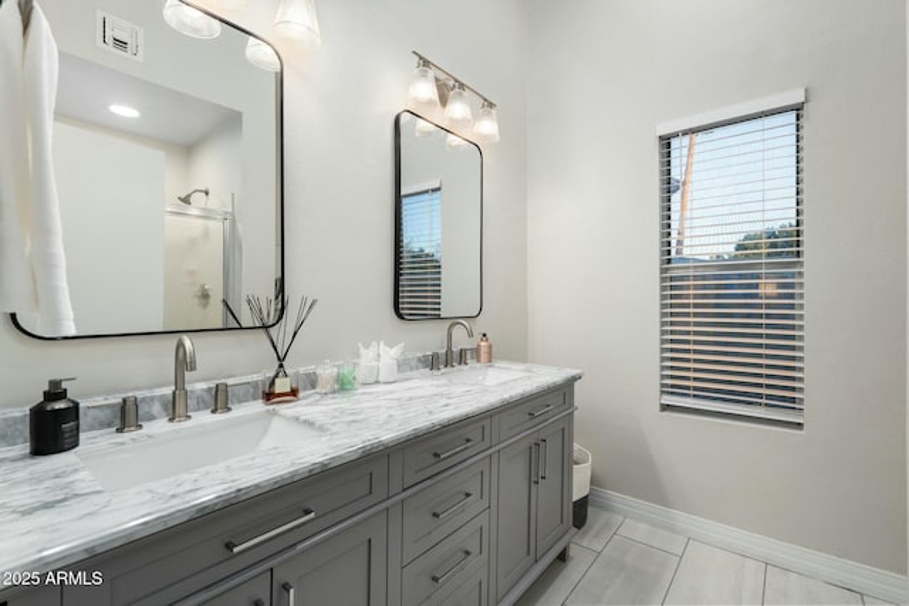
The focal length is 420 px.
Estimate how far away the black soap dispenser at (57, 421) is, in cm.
91.6
